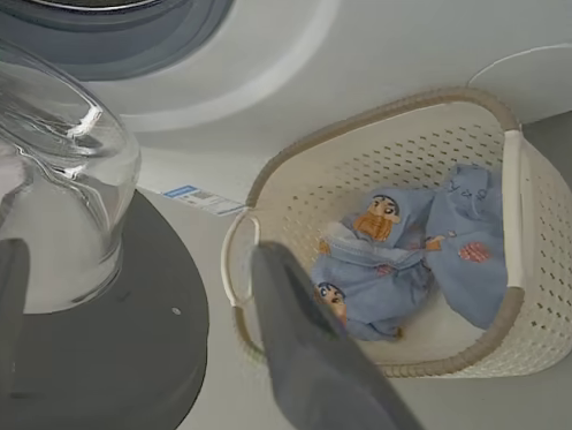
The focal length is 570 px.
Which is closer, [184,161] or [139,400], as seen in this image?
[139,400]

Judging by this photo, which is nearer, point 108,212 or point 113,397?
point 113,397

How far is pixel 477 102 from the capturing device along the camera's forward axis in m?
0.487

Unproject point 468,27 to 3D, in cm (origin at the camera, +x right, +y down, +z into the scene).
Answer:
(12.6, -13.5, 45.3)

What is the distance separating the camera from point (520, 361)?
0.480 metres

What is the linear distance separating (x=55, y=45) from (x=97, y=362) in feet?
1.208

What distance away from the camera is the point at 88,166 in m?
0.343

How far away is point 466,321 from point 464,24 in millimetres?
241

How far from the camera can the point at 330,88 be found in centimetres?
53.2

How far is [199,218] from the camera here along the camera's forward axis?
3.183 ft

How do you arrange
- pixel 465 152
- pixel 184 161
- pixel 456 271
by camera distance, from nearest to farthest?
pixel 456 271 → pixel 465 152 → pixel 184 161

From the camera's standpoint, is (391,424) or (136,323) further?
(136,323)

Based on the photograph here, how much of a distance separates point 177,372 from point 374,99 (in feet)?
1.044

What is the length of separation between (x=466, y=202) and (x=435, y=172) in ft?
0.428

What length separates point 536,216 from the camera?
1.492ft

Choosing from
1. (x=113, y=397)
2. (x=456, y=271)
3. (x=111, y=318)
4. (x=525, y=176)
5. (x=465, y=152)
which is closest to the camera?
(x=113, y=397)

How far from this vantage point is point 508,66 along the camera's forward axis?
0.496 metres

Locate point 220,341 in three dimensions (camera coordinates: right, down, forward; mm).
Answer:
(-96, 184, 832)

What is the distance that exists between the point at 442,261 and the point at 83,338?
31.5 cm

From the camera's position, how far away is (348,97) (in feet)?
1.793

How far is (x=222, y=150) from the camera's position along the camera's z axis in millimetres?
659

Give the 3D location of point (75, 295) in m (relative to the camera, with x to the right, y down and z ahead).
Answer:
(-0.127, 0.050, 0.330)

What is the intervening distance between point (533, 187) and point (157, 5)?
35.1cm
